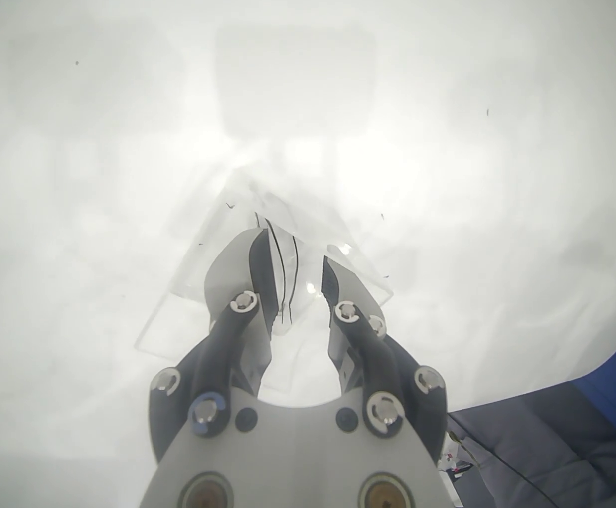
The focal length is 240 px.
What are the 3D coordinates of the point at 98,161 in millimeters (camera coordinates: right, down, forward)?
(-104, -46, 110)

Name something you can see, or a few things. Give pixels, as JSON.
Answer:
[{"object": "clear plastic holder", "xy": [271, 205]}]

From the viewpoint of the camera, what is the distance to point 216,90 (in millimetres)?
105

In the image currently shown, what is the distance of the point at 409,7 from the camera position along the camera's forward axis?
0.100 meters

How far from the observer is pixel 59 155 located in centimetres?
10.6

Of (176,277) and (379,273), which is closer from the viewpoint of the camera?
(176,277)

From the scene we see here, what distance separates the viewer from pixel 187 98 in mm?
105

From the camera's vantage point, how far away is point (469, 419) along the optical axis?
0.519 metres

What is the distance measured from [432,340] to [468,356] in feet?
0.207

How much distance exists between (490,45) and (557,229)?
152mm

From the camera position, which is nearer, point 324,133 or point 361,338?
point 361,338

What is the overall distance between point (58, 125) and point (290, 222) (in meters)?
0.122

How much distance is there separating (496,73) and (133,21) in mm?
174

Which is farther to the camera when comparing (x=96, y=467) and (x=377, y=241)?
(x=96, y=467)

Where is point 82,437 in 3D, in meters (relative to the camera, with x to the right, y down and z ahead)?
(-0.227, 0.185, 0.212)

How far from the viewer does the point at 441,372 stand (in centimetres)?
25.3

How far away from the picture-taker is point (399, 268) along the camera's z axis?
0.172m

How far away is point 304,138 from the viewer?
0.121 metres
